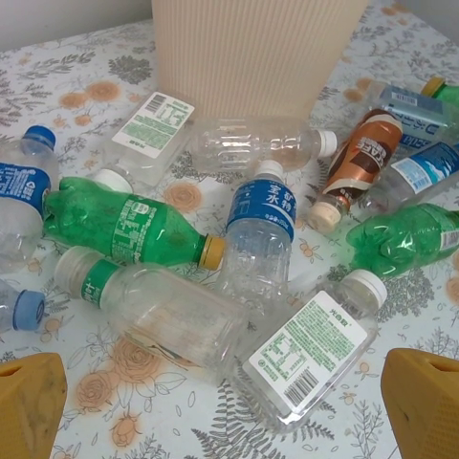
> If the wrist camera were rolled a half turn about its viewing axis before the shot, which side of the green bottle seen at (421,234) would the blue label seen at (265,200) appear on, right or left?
Right.
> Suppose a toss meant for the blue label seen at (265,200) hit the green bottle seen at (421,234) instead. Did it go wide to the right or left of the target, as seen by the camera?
Right.
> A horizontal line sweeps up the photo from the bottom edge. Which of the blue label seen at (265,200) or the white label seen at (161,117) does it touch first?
The blue label.
